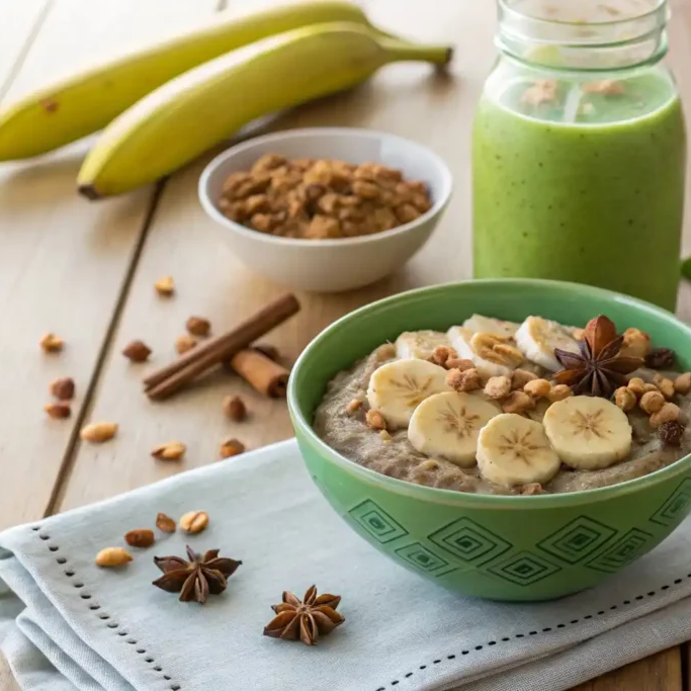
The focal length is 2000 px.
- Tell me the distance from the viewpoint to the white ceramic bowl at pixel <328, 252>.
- 0.787 metres.
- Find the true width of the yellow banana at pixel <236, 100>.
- 0.032 metres.
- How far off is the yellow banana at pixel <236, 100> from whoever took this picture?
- 0.917 metres.
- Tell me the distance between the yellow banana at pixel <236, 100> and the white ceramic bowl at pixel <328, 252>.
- 0.159 metres.
